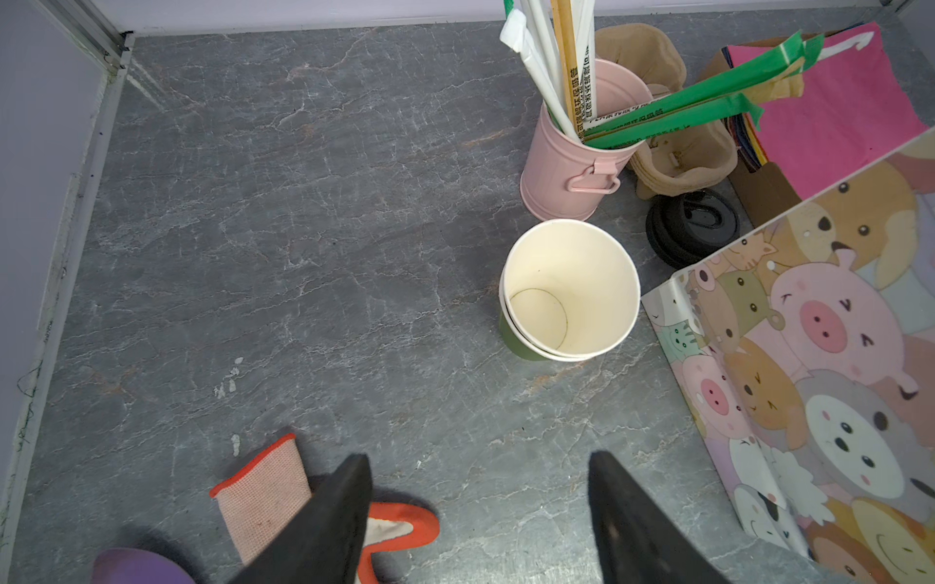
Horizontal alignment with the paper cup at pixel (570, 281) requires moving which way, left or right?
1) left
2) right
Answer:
2
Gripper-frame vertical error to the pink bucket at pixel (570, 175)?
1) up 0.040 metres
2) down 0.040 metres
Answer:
1
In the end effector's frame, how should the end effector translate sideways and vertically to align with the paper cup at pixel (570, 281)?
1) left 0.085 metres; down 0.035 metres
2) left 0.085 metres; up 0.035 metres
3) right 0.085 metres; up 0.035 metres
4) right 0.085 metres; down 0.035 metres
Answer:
4
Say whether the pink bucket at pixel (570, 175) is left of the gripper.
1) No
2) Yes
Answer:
1
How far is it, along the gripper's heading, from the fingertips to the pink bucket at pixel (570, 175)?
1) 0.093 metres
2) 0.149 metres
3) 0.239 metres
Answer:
3
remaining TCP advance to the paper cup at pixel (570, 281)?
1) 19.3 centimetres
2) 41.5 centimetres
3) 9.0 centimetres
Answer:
1
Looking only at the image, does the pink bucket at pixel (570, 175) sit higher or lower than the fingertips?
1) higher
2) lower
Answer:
1
